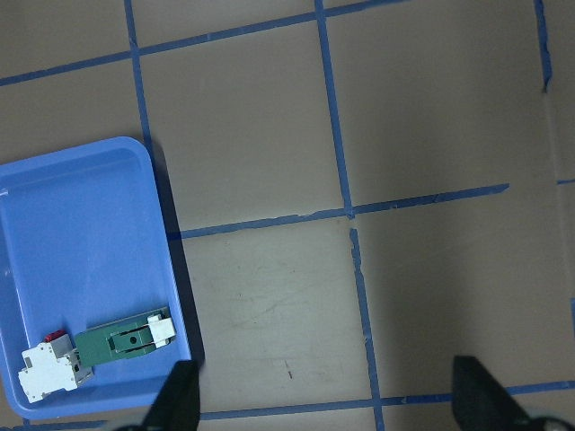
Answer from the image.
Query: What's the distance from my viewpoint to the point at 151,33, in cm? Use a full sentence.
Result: Relative to the camera, the point at 151,33 sits at a depth of 52.5 centimeters.
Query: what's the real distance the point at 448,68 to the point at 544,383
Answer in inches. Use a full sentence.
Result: The point at 544,383 lies at a distance from the point at 448,68 of about 15.2 inches.
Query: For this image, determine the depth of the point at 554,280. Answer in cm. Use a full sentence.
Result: From the viewpoint of this photo, the point at 554,280 is 47.9 centimeters away.
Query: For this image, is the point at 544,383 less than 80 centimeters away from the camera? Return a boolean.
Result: true
